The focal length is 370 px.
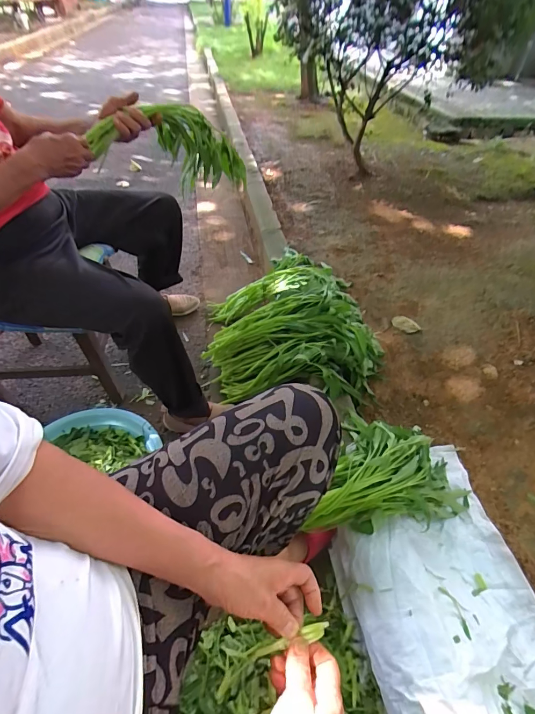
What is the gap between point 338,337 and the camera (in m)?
0.928

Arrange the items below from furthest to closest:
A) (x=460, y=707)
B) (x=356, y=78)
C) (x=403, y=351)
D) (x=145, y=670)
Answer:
(x=356, y=78)
(x=403, y=351)
(x=460, y=707)
(x=145, y=670)

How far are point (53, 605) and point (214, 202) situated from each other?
69.37 inches

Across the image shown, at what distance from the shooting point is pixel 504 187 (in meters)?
1.923

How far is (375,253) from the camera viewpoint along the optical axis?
1.459 m

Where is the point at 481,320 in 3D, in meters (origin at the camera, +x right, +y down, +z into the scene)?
(0.685, -0.116, 1.178)

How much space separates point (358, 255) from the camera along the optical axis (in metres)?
1.423

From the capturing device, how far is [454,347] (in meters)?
1.094

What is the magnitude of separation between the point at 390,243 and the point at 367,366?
822 mm

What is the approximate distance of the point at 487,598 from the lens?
680 mm

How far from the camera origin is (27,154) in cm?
61.3

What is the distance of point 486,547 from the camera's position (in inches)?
28.90

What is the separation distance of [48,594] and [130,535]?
8.2cm

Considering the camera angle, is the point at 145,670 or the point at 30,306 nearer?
the point at 145,670

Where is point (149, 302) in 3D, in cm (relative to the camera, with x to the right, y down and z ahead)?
(-21.1, -9.6, 65.4)

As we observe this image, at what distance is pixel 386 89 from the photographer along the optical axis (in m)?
1.552

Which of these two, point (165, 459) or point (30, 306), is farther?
point (30, 306)

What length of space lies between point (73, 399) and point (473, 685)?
3.330 feet

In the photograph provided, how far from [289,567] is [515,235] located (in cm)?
181.4

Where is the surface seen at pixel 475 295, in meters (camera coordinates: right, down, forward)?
(0.722, -0.213, 1.272)

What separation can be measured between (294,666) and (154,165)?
2196mm

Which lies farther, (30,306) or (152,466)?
(30,306)

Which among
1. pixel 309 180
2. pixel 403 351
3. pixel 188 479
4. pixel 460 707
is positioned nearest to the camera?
pixel 188 479
